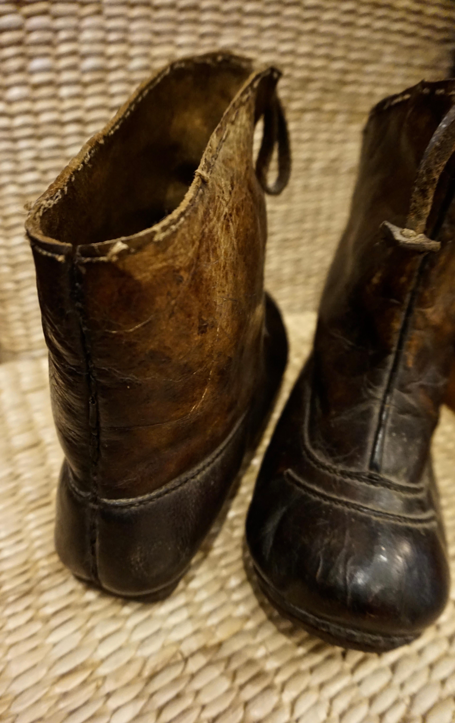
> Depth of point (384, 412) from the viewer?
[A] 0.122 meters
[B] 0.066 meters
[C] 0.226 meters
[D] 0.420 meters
C
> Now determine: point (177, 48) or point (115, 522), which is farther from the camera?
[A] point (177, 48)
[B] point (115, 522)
A
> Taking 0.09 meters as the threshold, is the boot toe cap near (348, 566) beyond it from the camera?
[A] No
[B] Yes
B
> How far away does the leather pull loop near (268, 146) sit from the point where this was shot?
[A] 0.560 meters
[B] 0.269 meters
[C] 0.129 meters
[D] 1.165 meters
B
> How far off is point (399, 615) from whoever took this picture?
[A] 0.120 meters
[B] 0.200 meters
B
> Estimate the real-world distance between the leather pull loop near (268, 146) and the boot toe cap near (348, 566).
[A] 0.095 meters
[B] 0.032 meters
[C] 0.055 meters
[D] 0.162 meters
D
